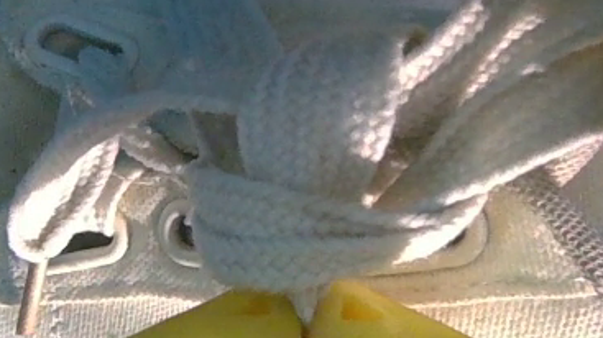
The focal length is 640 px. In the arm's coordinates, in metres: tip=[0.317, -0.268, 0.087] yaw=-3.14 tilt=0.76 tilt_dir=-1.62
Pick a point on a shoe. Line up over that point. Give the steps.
Shoe: pixel (124, 138)
Where the gripper would land: (293, 296)
Offset right in the image: about -0.028 m
Offset up in the image: about 0.025 m
Image right, in the arm's axes = (cos(yaw), sin(yaw)) = (cos(-3.14), sin(-3.14)) = (-1.000, -0.002)
Image up, in the arm's axes = (-sin(yaw), cos(yaw)) = (0.002, -1.000)
Move = offset right * image right + offset up * image up = -0.028 * (-1.000, -0.002) + 0.025 * (0.002, -1.000) = (0.028, -0.025) m
Target = tip + move = (0.317, -0.268) + (0.028, -0.025) = (0.345, -0.293) m
Length of the move = sqrt(0.028^2 + (-0.025)^2) = 0.038 m
Lined up before the move (within 0.02 m)? 0.038 >= 0.02, so no
